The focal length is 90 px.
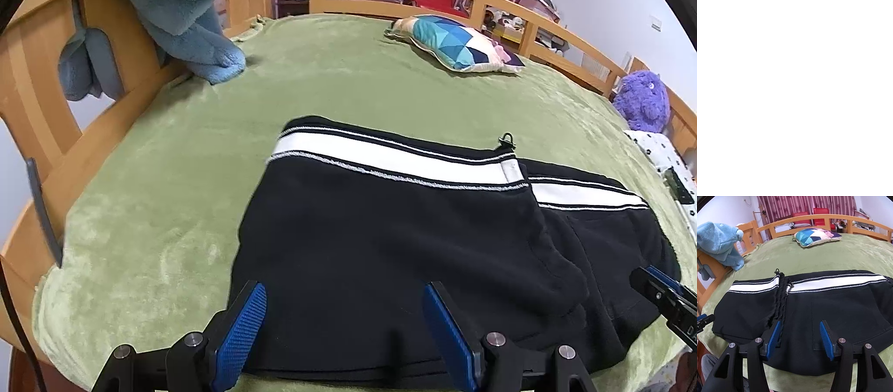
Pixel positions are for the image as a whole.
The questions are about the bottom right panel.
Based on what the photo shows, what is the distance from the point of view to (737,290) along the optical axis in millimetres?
311

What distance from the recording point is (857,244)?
54.7 cm

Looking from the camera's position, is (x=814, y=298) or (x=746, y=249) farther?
(x=746, y=249)

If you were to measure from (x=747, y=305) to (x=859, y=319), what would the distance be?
29.7cm

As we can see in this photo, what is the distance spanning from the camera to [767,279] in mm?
305

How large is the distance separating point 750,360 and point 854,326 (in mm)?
186

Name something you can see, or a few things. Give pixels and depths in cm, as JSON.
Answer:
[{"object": "back pocket", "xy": [843, 316], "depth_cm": 17.8}]

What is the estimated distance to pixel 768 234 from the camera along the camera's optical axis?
217.9 centimetres

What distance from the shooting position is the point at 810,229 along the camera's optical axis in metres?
0.631

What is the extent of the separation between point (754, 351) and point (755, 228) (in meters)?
1.308

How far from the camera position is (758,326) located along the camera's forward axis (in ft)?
0.582

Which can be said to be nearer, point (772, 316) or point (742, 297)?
point (772, 316)

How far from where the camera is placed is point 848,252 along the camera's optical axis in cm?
45.1

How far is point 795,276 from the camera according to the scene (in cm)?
30.9

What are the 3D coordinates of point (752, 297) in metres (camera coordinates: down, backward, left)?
(0.009, -0.269, 0.131)

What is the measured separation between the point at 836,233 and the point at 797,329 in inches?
30.33

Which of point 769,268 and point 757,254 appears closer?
point 769,268

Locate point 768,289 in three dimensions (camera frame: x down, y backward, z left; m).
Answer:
(-0.013, -0.266, 0.077)
